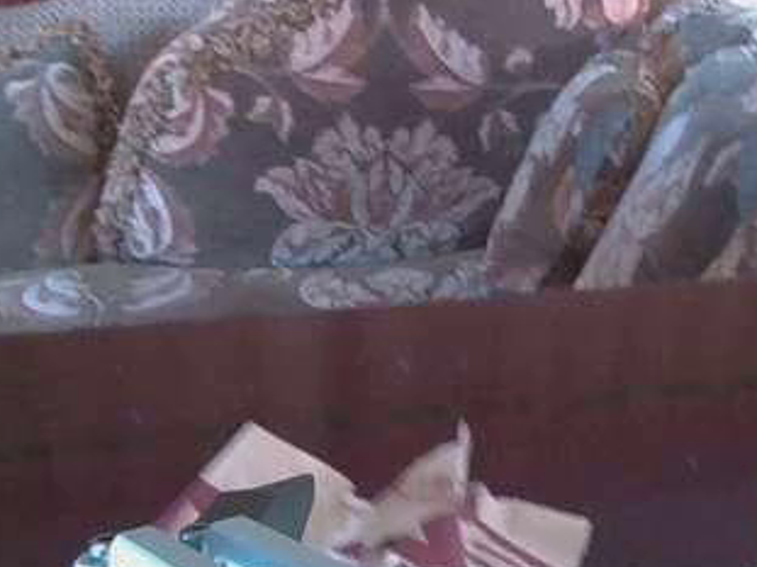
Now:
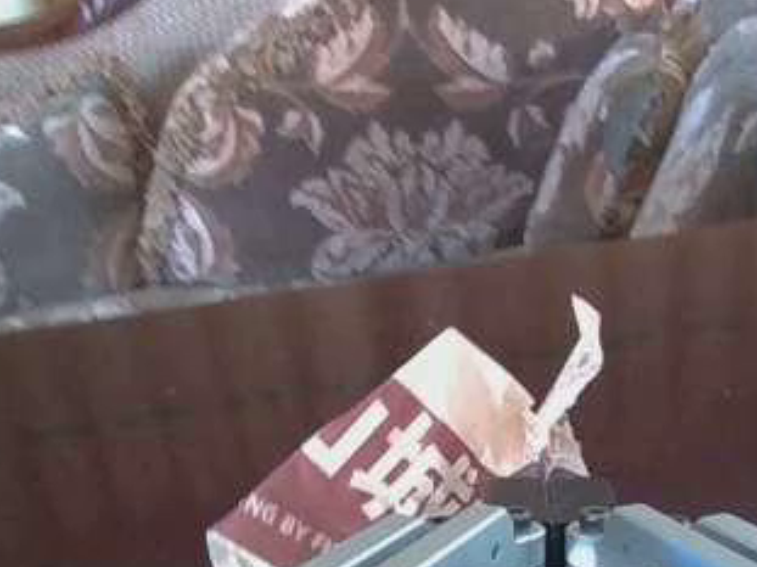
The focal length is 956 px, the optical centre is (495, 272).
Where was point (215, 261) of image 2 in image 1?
[173, 241]
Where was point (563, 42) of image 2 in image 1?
[541, 50]
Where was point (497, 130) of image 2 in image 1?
[469, 132]
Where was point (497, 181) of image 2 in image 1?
[465, 183]
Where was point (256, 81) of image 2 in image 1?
[229, 62]
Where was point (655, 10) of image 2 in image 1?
[635, 27]
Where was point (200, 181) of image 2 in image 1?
[164, 159]
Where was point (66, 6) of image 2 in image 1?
out of view
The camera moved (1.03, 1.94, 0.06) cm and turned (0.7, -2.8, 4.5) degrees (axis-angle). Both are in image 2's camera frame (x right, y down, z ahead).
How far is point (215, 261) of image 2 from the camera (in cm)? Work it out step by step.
In image 1: (173, 241)
Lens distortion: small
With the camera's turn undone = (173, 241) rotated by (-0.7, 2.8, -4.5) degrees = (223, 276)
Parallax in y = 276 − 261 = 15 px
Pixels from centre = 276 − 272 = 4 px
Depth = (focal length × move down − pixels from centre × move ahead) / parallax = (956 × 1.94 − 4 × 0.06) / 15 = (1854.64 − 0.24) / 15 = 1854.4 / 15 = 123.6 cm
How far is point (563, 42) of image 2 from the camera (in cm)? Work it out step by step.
In image 1: (541, 50)
Lens distortion: small
With the camera's turn undone = (541, 50) rotated by (-0.7, 2.8, -4.5) degrees = (571, 57)
Parallax in y = 57 − 42 = 15 px
Pixels from centre = 57 − 272 = -215 px
Depth = (focal length × move down − pixels from centre × move ahead) / parallax = (956 × 1.94 − (-215) × 0.06) / 15 = (1854.64 − (-12.9)) / 15 = 1867.54 / 15 = 124.5 cm
